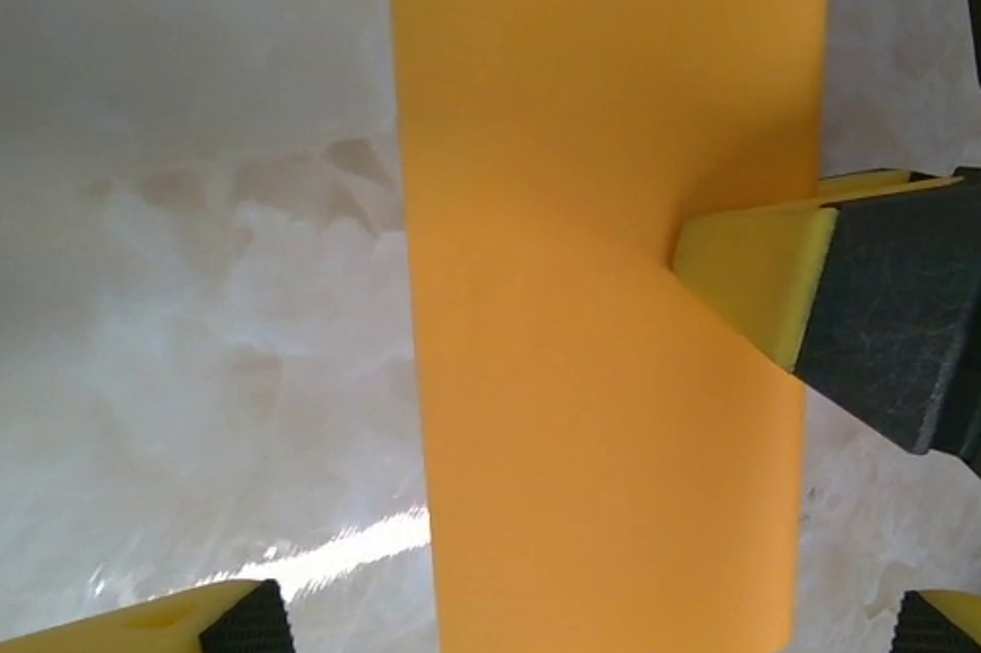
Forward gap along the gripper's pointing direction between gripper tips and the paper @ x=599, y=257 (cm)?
10.5

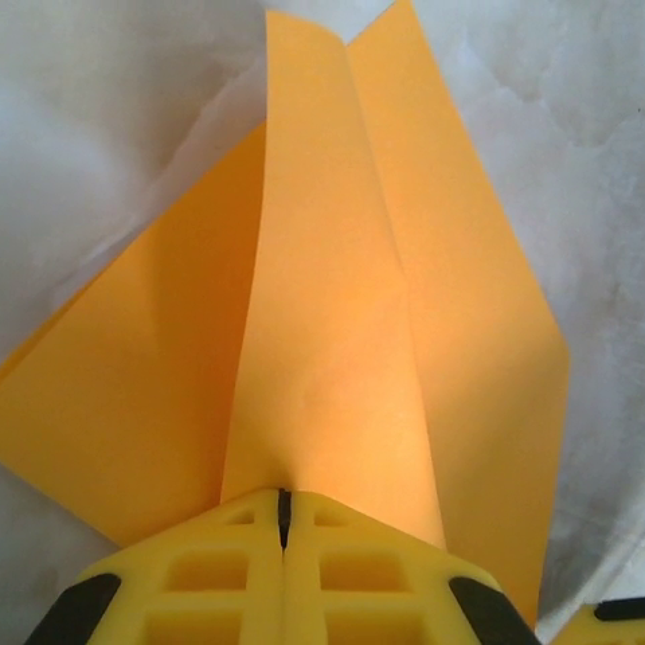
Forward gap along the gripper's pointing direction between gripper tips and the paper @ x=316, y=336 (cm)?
0.9

